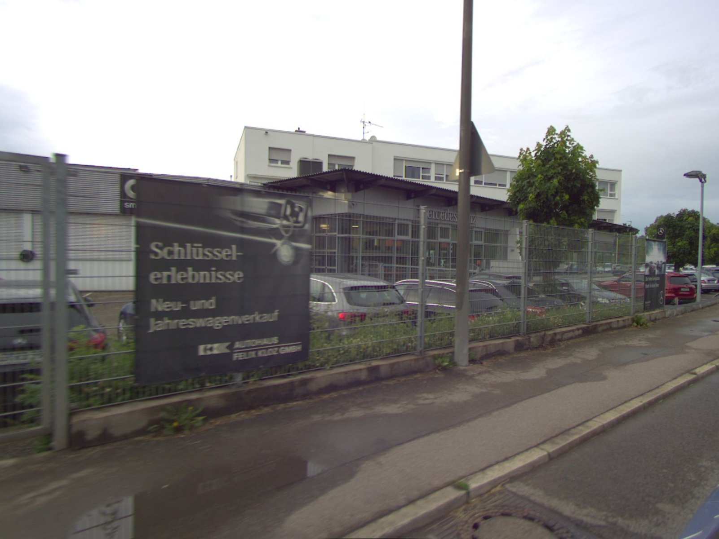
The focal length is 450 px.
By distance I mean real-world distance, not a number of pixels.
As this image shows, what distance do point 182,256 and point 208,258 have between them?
0.75ft

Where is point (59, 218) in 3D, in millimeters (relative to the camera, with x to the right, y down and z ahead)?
(-2237, -373, 3417)

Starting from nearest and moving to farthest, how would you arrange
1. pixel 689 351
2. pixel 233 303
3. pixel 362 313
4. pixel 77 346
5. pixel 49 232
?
pixel 49 232 → pixel 233 303 → pixel 77 346 → pixel 362 313 → pixel 689 351

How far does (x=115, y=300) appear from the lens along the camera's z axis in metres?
3.71

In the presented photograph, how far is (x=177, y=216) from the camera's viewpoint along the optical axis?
12.9 feet

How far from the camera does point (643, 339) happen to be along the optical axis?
840 centimetres

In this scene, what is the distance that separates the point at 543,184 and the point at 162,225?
34.2 ft

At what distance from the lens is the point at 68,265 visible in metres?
3.46

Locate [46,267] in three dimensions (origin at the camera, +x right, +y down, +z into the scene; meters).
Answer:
(-2.31, -0.02, 3.39)

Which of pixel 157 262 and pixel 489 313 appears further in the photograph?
pixel 489 313

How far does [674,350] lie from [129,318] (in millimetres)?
8117

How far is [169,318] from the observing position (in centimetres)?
393

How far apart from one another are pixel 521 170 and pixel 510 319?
6.57 meters

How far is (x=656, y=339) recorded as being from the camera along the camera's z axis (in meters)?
8.45

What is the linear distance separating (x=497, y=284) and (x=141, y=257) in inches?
198

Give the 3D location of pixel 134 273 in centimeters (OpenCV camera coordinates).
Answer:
(-186, 3, 376)

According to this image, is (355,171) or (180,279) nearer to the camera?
(180,279)

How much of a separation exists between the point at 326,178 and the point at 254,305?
1656 centimetres

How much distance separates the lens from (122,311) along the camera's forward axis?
147 inches

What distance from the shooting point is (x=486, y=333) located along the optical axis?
687 cm

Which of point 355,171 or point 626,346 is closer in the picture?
point 626,346

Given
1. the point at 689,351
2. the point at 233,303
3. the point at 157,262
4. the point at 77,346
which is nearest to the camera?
the point at 157,262

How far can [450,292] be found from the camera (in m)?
6.18
